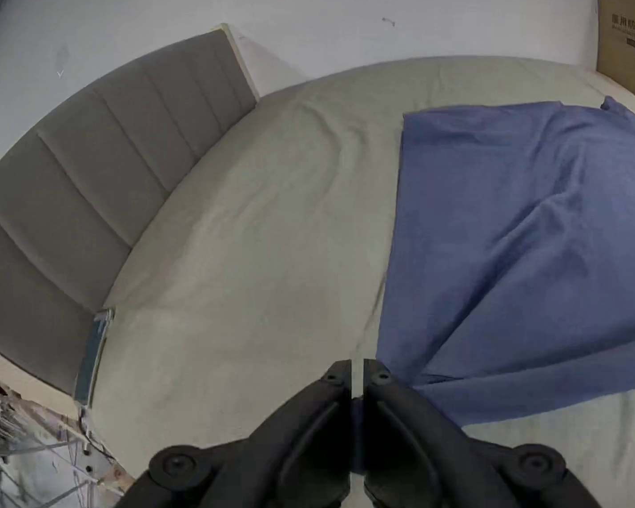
Operator: Depth check: is the spot at (275, 224) in front of the spot at (214, 304) from the camera's point of view?
Robot: nope
Operator: Find how much deeper the spot at (324, 229) is than the spot at (395, 404) in this image. Round it. Spell it out.
Robot: nineteen centimetres
Operator: Distance between the spot at (324, 229) and the spot at (256, 110) please
Round it. Spell it out.
Robot: seventy-four centimetres
Operator: Which one's nearer, the spot at (256, 110) or the spot at (472, 237)?
Robot: the spot at (472, 237)
